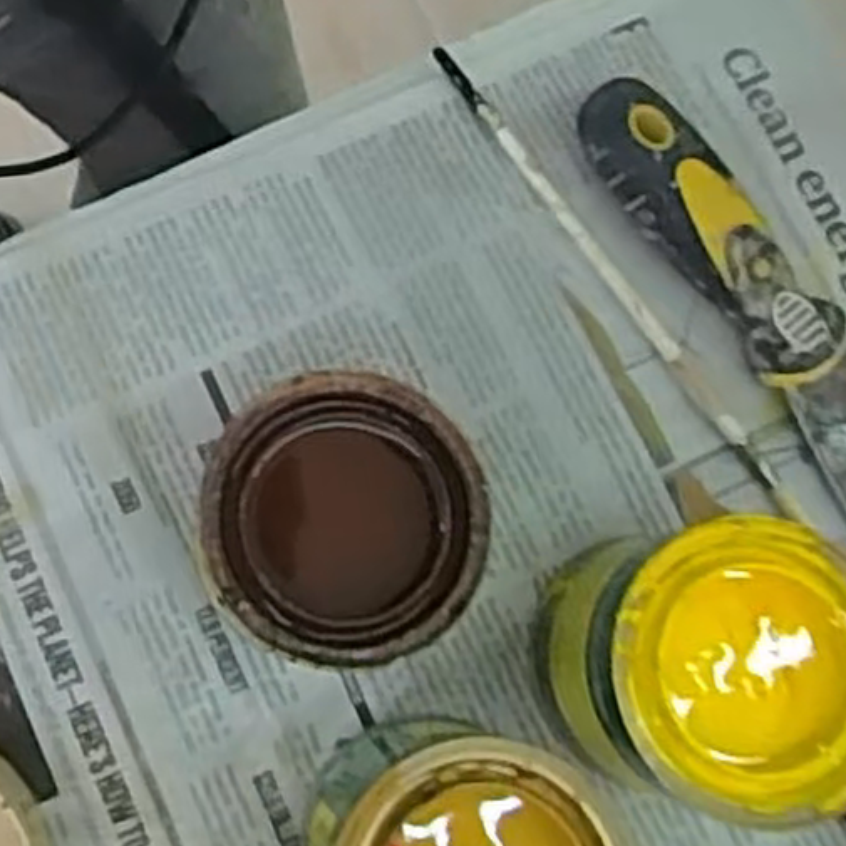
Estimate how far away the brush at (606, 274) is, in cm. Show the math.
Opposite edges: (437, 46), (798, 523)
Actual size across the line of sight ≈ 19.5 cm
Size in the image = √((798 - 437)² + (523 - 46)²) = 598 px
Focal length ≈ 1270 px
Distance from the camera = focal length × actual size / size in the image = 1270 × 19.5 / 598 = 41.4 cm
